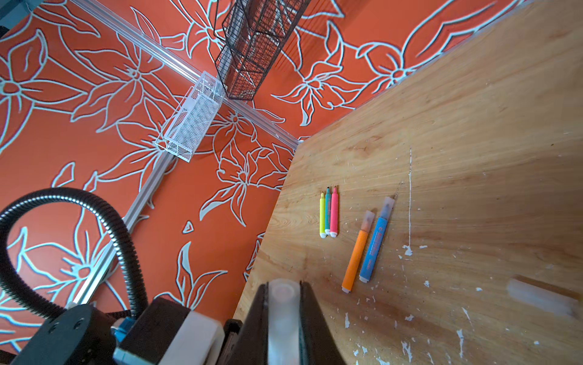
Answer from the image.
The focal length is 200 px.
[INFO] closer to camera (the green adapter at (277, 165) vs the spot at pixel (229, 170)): Green adapter not found.
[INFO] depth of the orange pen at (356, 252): 0.35 m.
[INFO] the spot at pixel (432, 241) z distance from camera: 0.27 m.
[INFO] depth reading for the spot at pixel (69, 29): 0.65 m.
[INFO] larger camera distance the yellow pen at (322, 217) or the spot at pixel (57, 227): The spot at pixel (57, 227).
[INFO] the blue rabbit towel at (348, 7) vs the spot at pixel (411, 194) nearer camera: Not found.
